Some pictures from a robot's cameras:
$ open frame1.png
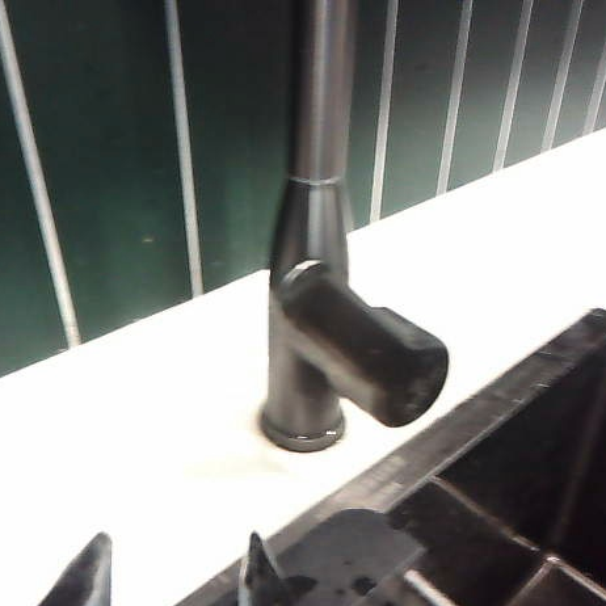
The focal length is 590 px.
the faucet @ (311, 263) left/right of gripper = right
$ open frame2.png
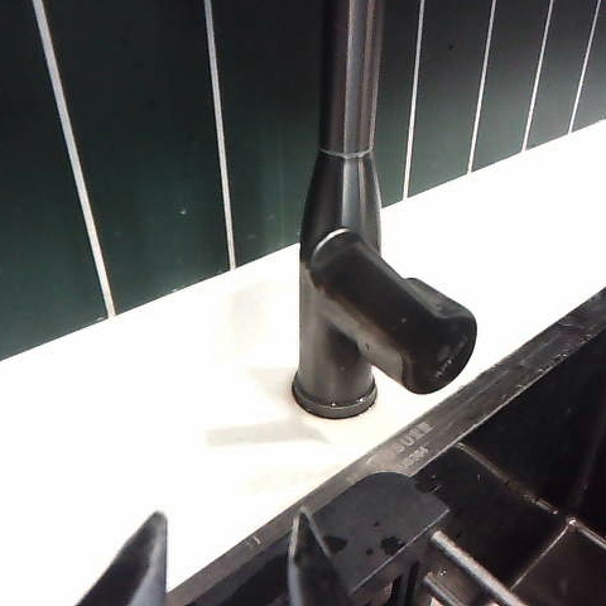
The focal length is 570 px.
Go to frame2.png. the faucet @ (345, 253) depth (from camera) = 256 mm
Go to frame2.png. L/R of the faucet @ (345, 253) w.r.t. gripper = right
